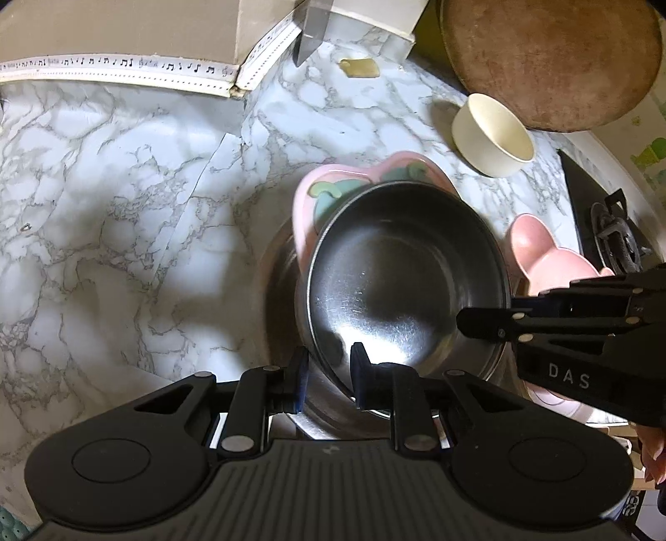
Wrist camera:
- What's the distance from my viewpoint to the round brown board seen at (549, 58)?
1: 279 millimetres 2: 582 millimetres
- 1
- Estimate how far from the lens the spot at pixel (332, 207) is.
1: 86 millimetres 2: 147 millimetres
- 2
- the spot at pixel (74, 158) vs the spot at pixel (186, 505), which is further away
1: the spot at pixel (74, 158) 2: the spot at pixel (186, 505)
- 1
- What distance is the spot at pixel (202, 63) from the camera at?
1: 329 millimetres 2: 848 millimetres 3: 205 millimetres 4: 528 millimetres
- 3
